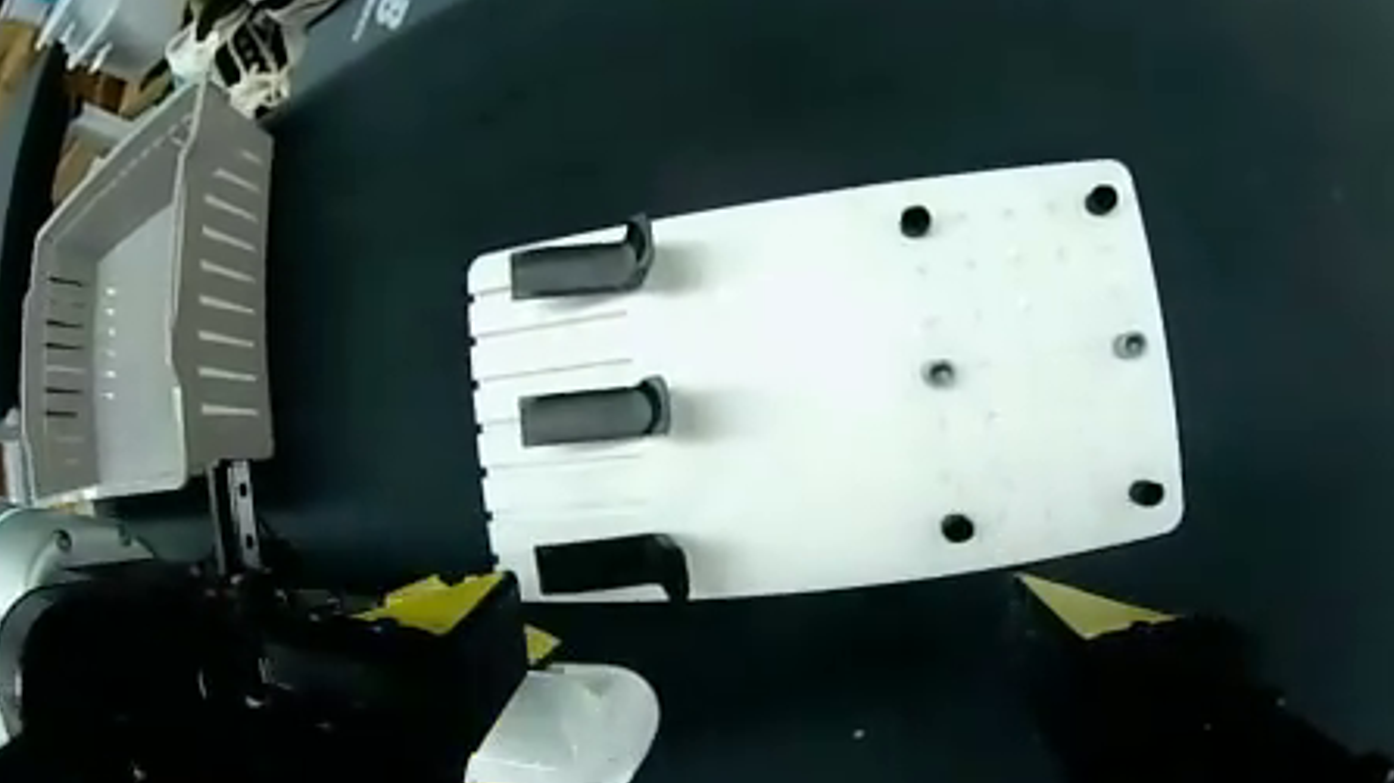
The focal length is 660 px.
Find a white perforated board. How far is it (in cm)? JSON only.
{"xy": [809, 466], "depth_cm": 25.4}
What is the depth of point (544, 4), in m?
0.31
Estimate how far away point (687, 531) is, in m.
0.26
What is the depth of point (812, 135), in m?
0.28
